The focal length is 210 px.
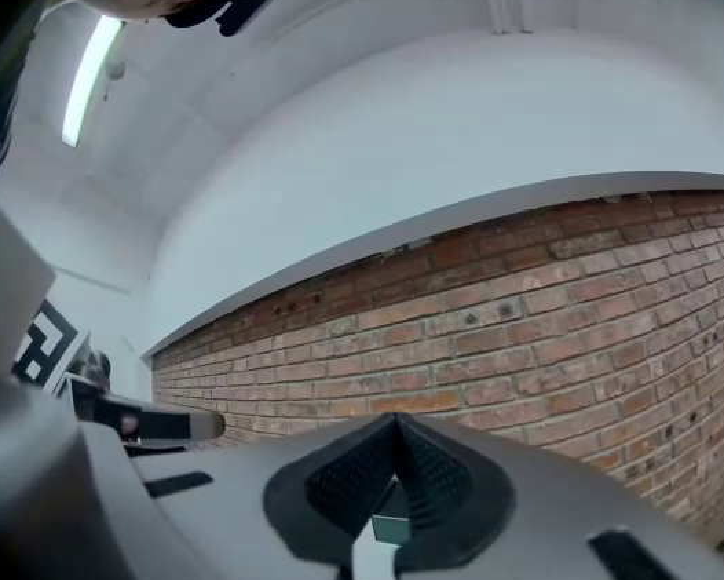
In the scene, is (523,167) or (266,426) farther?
(266,426)

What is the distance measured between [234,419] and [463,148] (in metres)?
1.286

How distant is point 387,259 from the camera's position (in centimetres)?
62.2

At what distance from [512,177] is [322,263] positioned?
1.771 feet

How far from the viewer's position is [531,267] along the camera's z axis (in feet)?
1.360

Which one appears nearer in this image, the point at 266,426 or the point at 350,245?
the point at 350,245

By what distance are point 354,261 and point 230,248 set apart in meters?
0.609

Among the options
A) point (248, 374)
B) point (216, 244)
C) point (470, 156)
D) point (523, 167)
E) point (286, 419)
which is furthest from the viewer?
point (216, 244)

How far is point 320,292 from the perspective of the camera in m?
0.714

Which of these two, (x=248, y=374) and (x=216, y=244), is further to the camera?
(x=216, y=244)

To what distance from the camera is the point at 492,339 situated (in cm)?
41.3

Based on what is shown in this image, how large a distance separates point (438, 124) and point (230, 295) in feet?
2.961

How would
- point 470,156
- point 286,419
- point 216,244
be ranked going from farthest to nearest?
1. point 216,244
2. point 286,419
3. point 470,156

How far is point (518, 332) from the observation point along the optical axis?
388 millimetres

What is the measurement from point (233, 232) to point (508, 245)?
3.519ft

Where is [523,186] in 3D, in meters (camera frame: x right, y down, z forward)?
(0.339, -0.238, 0.353)

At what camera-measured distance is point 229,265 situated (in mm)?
818

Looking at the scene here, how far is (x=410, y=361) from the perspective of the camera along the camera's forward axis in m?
0.491

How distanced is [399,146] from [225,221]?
93.7 cm

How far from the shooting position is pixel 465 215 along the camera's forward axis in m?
0.451

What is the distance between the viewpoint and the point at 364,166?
599mm

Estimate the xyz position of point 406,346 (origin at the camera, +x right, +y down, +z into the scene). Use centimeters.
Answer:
(11.3, 14.4, 51.0)

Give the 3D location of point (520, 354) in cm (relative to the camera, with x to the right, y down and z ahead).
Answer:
(35.4, 14.0, 37.0)
